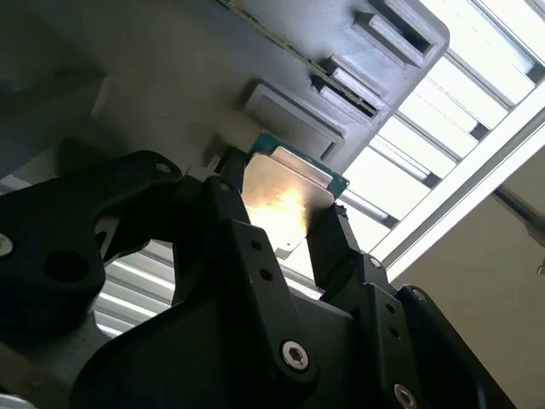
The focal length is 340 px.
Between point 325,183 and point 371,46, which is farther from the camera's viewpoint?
point 371,46

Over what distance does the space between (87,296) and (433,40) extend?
166 mm

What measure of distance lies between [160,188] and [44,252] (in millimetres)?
43

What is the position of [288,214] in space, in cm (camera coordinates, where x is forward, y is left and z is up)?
(15.0, -0.7, -0.5)

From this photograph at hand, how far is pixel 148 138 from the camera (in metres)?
0.197

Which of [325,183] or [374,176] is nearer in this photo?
[325,183]

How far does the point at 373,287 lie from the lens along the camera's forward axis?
99mm

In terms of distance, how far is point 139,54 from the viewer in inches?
6.84

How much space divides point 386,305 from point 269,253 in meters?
0.037

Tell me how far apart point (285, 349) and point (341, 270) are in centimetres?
6.7

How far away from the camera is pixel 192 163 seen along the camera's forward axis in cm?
20.6

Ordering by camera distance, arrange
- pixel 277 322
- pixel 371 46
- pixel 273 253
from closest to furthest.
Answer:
pixel 277 322 → pixel 273 253 → pixel 371 46

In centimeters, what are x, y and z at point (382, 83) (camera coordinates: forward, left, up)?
(18.2, -6.0, 6.5)

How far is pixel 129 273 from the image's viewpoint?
0.857 feet

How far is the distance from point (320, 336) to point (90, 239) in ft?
0.180

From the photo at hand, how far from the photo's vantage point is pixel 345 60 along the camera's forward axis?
17.6cm

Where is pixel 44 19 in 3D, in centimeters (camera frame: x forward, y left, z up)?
(16.5, 11.2, 9.1)

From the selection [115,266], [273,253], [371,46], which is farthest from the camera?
[115,266]

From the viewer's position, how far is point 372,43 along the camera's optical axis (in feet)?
0.562

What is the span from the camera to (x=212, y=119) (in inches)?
7.58

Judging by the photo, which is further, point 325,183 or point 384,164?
point 384,164

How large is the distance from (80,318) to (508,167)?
249 millimetres

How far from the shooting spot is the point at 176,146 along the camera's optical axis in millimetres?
200
